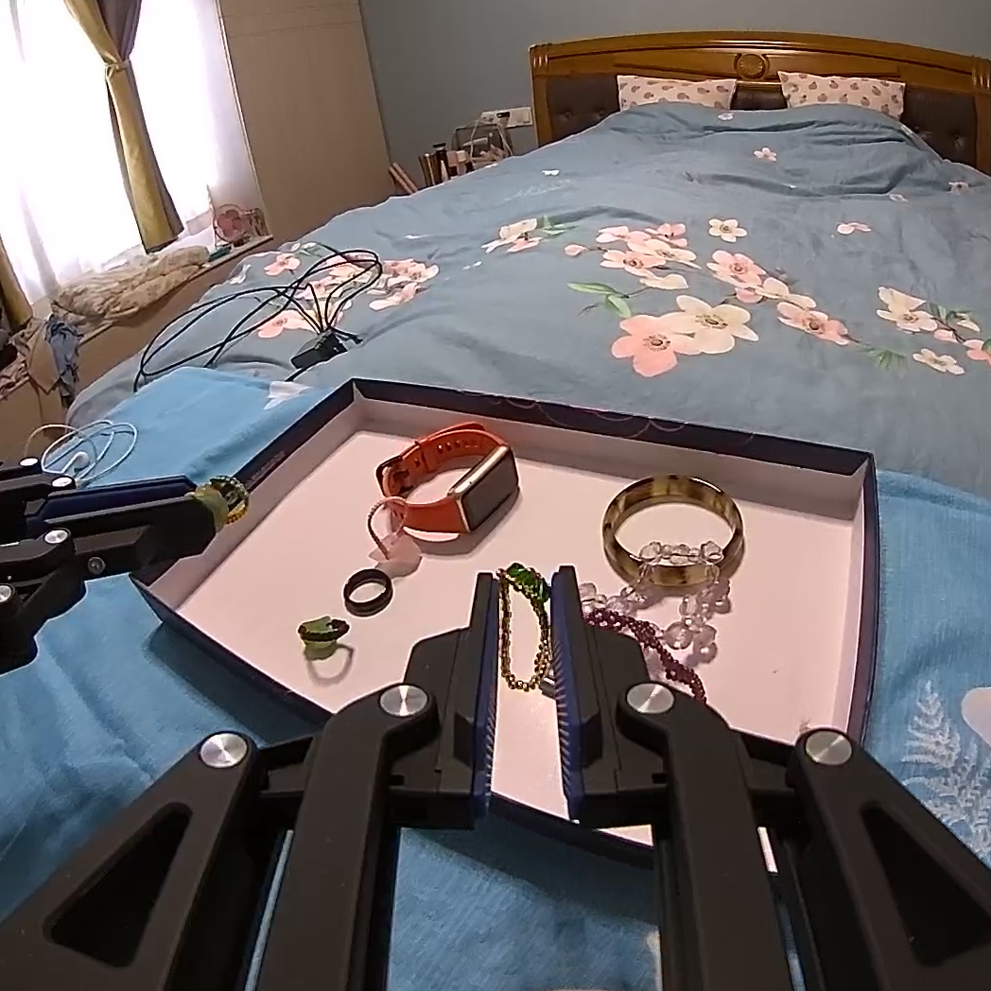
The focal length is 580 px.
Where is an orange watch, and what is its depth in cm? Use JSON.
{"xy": [482, 491], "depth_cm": 26.5}
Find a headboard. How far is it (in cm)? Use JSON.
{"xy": [950, 114], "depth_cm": 129.0}
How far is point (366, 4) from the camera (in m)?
2.212
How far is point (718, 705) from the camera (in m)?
0.179
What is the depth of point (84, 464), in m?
0.380
